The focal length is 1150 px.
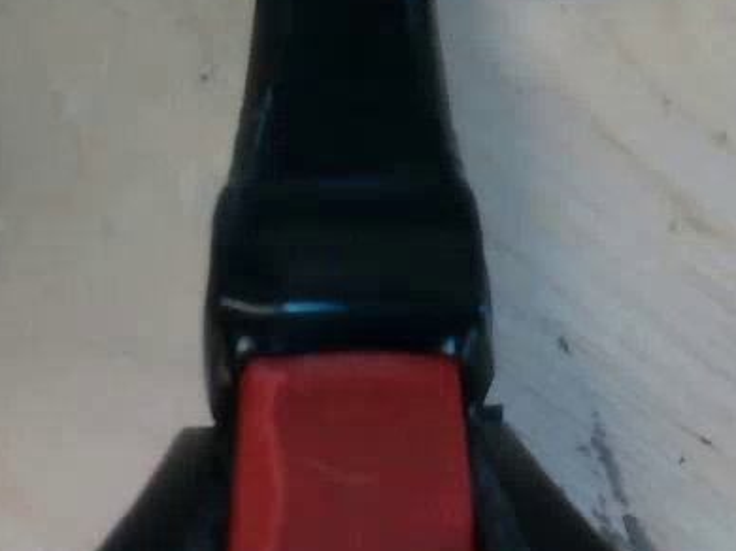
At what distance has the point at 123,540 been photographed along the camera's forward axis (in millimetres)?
86

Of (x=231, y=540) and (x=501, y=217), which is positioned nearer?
(x=231, y=540)

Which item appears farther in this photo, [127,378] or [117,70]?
[117,70]

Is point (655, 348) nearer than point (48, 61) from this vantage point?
Yes

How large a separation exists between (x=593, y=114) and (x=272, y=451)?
0.376ft

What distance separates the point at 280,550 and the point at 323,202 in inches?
1.31

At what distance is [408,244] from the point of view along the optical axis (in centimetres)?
10.6

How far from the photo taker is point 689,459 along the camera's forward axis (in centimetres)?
16.4

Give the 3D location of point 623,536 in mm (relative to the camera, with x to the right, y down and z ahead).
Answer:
(35, 35, 158)

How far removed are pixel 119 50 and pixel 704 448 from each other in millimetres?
114

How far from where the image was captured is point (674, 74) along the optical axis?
0.198 metres

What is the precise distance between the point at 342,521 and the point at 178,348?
0.081 m

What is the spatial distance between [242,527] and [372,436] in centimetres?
1.3

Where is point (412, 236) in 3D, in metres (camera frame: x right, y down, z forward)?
(0.004, -0.004, 0.107)

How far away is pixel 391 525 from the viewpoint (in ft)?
0.304

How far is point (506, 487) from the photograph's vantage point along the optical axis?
0.094m

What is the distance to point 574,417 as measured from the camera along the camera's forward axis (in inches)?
6.54

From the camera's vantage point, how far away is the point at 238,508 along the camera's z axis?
0.094 metres

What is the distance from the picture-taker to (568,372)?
17.0 cm

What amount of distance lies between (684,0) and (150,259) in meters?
0.105

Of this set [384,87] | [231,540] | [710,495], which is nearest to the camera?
[231,540]

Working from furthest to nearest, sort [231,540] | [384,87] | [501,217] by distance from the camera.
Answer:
[501,217]
[384,87]
[231,540]

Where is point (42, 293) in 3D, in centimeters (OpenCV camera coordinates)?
(-4.9, 0.3, 17.3)
